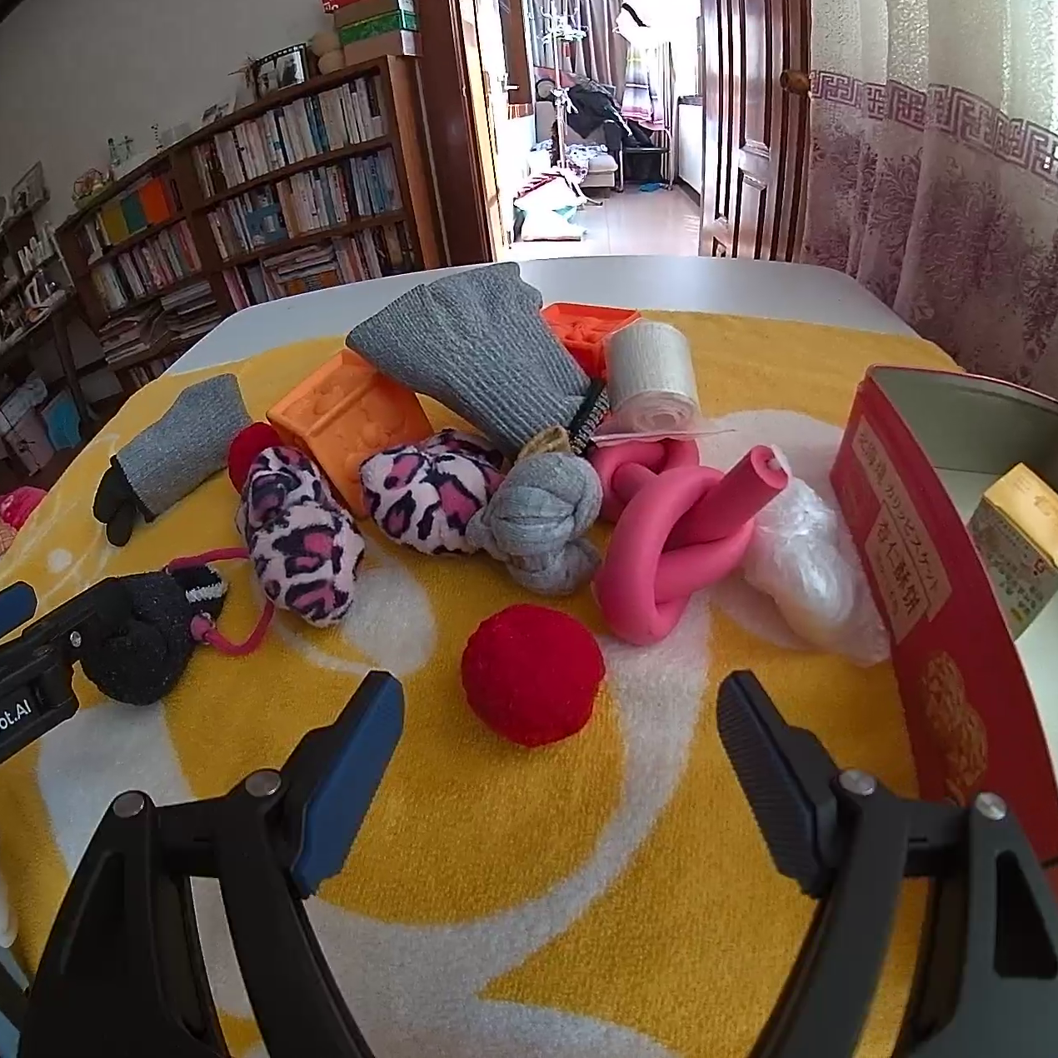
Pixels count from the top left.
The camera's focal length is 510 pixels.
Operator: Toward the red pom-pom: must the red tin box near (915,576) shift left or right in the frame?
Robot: left
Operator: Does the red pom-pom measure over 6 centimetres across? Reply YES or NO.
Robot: NO
